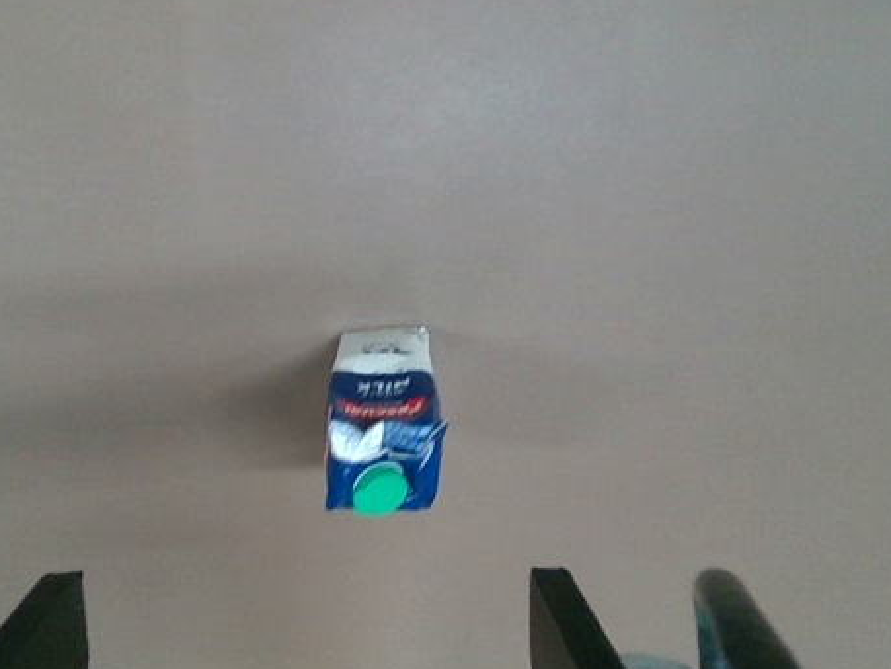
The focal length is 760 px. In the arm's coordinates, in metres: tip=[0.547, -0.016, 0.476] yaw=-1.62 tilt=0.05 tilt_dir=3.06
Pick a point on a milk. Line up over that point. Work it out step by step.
Milk: pixel (385, 445)
Where the gripper would land: (339, 287)
Gap right in the picture ≈ 0.028 m
Gap up in the picture ≈ -0.069 m
Picture right, in the arm's axes = (cos(yaw), sin(yaw)) = (cos(-1.62), sin(-1.62)) = (-0.049, -0.999)
Picture up, in the arm's axes = (-sin(yaw), cos(yaw)) = (0.999, -0.049)
Move = gap right * picture right + gap up * picture up = 0.028 * (-0.049, -0.999) + (-0.069) * (0.999, -0.049) = (-0.070, -0.025) m
Target = tip + move = (0.547, -0.016) + (-0.070, -0.025) = (0.477, -0.041) m
Distance to move = sqrt((-0.070)^2 + (-0.025)^2) = 0.074 m
Lined up before moving (within 0.02 m)? 0.074 >= 0.02, so no
